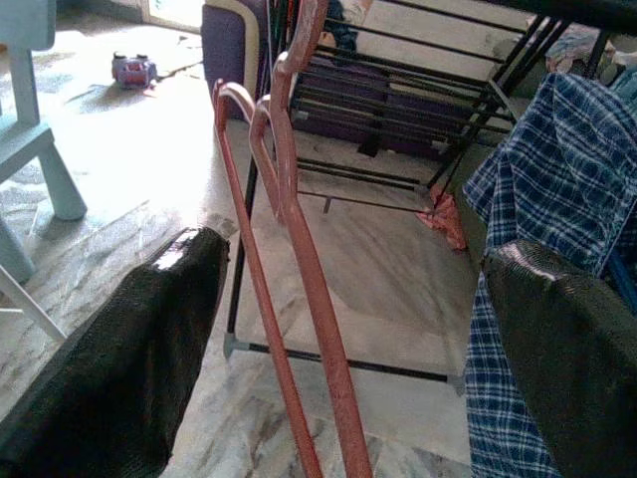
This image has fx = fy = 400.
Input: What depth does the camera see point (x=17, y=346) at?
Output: Approximately 80.1 centimeters
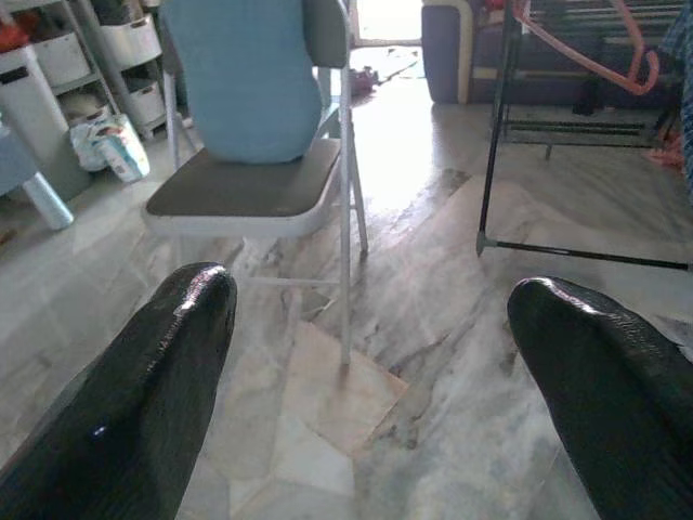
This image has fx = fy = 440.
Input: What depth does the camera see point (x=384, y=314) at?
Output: Approximately 109.5 centimeters
